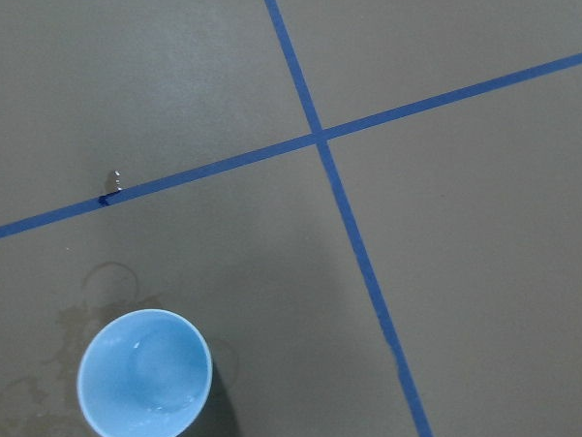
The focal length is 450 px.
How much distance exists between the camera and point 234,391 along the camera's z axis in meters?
0.34

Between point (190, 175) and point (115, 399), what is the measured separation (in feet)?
0.59

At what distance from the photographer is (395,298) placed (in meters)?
0.36

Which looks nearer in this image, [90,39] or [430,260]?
[430,260]

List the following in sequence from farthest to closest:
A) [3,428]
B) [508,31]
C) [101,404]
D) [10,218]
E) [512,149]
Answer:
1. [508,31]
2. [512,149]
3. [10,218]
4. [3,428]
5. [101,404]

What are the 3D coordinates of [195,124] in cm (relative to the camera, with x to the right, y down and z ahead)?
(-8.3, -8.2, 38.8)

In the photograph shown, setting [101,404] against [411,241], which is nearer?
[101,404]

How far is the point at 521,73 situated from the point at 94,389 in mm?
431

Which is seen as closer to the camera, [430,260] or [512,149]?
[430,260]

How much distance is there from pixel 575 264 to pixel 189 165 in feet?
1.09

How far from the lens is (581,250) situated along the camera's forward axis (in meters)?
0.38

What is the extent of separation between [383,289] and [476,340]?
8.2 centimetres

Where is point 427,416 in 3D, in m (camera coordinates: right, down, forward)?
(0.103, 0.150, 0.338)

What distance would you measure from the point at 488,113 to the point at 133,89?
1.039 feet

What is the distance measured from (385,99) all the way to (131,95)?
0.741 ft

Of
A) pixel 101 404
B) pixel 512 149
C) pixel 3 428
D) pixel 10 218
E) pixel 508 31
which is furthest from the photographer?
pixel 508 31

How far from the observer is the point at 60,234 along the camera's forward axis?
35.9 cm

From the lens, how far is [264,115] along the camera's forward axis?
1.288ft

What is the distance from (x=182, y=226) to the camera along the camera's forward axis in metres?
0.37

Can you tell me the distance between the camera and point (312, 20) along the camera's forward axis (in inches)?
16.45

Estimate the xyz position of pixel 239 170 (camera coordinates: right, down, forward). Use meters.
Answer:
(-0.044, -0.041, 0.379)

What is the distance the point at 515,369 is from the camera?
0.35 metres

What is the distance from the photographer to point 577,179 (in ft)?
1.28
